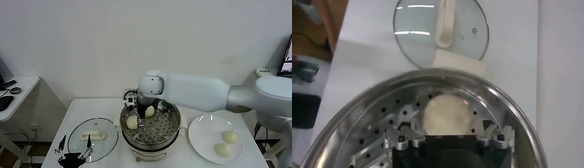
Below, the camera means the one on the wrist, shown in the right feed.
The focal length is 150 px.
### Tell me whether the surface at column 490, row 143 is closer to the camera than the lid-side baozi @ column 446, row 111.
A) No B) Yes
B

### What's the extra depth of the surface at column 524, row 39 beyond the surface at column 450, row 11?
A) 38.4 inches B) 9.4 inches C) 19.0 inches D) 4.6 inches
D

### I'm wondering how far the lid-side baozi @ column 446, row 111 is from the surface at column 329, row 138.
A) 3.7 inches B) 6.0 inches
B

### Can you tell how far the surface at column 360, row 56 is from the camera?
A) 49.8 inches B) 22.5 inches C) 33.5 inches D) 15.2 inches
D

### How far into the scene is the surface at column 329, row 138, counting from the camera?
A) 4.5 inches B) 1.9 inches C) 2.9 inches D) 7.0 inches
D

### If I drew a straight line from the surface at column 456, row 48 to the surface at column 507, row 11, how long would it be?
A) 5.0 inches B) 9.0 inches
B

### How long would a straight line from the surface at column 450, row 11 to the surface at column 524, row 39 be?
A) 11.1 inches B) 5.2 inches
A

